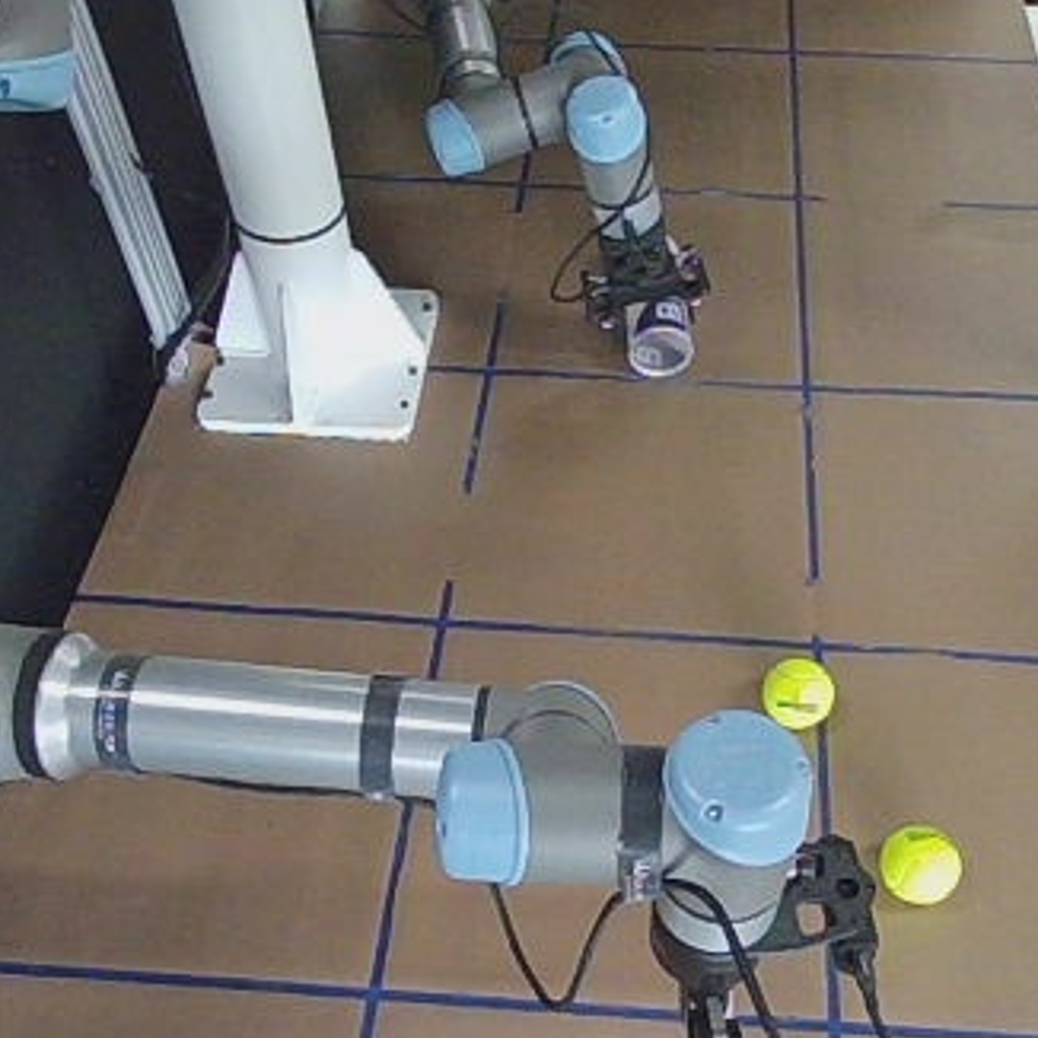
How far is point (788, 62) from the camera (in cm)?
191.8
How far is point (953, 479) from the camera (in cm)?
137.9
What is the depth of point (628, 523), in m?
1.340
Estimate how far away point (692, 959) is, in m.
0.704
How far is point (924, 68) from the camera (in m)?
1.894
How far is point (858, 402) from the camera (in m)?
1.451
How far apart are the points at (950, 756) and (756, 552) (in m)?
0.313
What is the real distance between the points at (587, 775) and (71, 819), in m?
0.717
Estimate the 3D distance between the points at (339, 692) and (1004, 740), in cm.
71.9
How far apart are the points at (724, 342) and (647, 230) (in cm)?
26.4
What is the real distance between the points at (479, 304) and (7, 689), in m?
1.006
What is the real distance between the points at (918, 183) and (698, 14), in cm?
59.6
